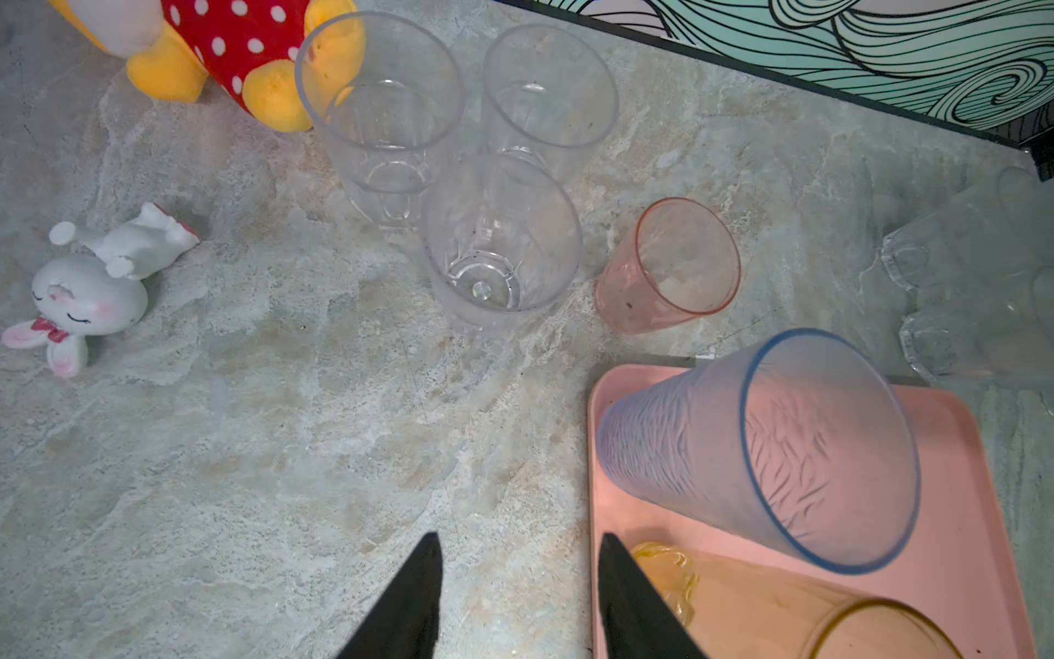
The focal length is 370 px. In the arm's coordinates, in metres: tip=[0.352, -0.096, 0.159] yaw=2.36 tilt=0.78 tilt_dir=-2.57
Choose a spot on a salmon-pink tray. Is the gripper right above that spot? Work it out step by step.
Salmon-pink tray: at (953, 575)
Where the gripper would land: (466, 494)
Error right in the picture ≈ 0.406 m
Error up in the picture ≈ -0.068 m
Picture right, in the arm's axes = (cos(yaw), sin(yaw)) = (cos(2.36), sin(2.36)) = (-0.710, 0.704)
Picture up, in the arm's axes = (-sin(yaw), cos(yaw)) = (-0.704, -0.710)
Move = error right × picture right + error up × picture up = 0.406 × (-0.710, 0.704) + (-0.068) × (-0.704, -0.710) = (-0.240, 0.334) m
Target = tip + move = (0.352, -0.096) + (-0.240, 0.334) = (0.112, 0.238) m
Length of the move = √((-0.240)² + 0.334²) = 0.411 m
Lined up (within 0.02 m)? 0.411 ≥ 0.02, so no
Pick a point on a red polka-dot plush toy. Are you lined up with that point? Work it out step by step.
Red polka-dot plush toy: at (181, 42)
Where the gripper would land: (466, 494)
Error right in the picture ≈ -0.185 m
Error up in the picture ≈ 0.249 m
Picture right, in the arm's axes = (cos(yaw), sin(yaw)) = (cos(2.36), sin(2.36)) = (-0.710, 0.704)
Picture up, in the arm's axes = (-sin(yaw), cos(yaw)) = (-0.704, -0.710)
Move = error right × picture right + error up × picture up = -0.185 × (-0.710, 0.704) + 0.249 × (-0.704, -0.710) = (-0.044, -0.307) m
Target = tip + move = (0.352, -0.096) + (-0.044, -0.307) = (0.308, -0.403) m
Length of the move = √((-0.044)² + (-0.307)²) = 0.310 m
Lined up (within 0.02 m)? 0.310 ≥ 0.02, so no
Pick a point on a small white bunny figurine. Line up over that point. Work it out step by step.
Small white bunny figurine: at (89, 303)
Where the gripper would land: (466, 494)
Error right in the picture ≈ -0.198 m
Error up in the picture ≈ 0.093 m
Picture right, in the arm's axes = (cos(yaw), sin(yaw)) = (cos(2.36), sin(2.36)) = (-0.710, 0.704)
Picture up, in the arm's axes = (-sin(yaw), cos(yaw)) = (-0.704, -0.710)
Move = error right × picture right + error up × picture up = -0.198 × (-0.710, 0.704) + 0.093 × (-0.704, -0.710) = (0.075, -0.205) m
Target = tip + move = (0.352, -0.096) + (0.075, -0.205) = (0.427, -0.301) m
Length of the move = √(0.075² + (-0.205)²) = 0.218 m
Lined up already (within 0.02 m)? 0.218 ≥ 0.02, so no
